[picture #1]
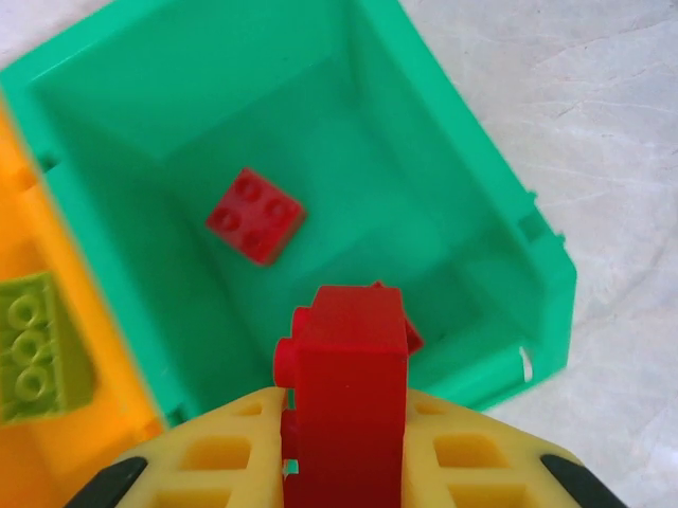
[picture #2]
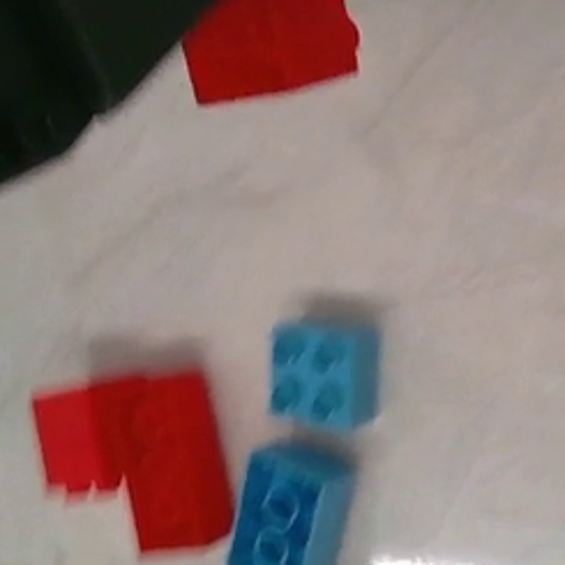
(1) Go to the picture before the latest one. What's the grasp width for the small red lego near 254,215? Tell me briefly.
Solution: Around 3.4 centimetres, I'd say.
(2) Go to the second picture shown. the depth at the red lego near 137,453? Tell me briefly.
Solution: Estimated at 33.1 centimetres.
